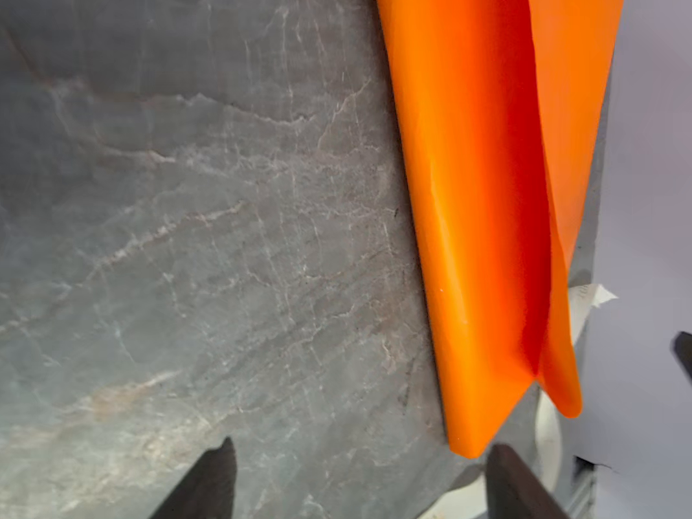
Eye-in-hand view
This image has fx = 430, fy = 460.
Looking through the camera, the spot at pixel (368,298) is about 25.2 cm away.
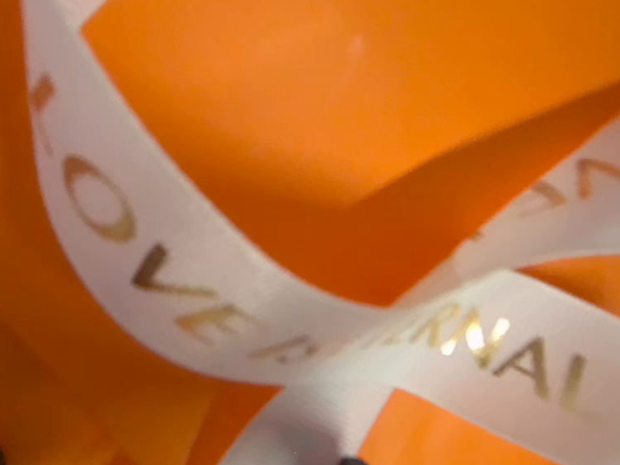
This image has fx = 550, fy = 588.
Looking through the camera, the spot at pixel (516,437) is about 11.0 cm away.
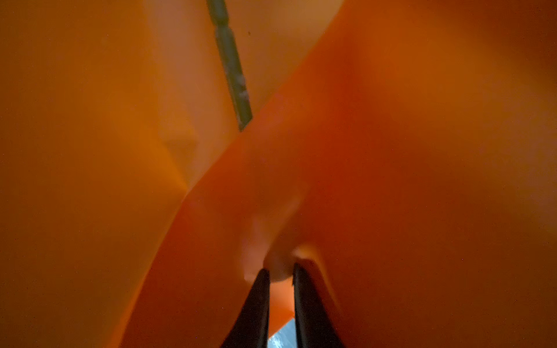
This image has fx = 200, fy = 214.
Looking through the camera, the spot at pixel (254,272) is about 10.5 cm away.
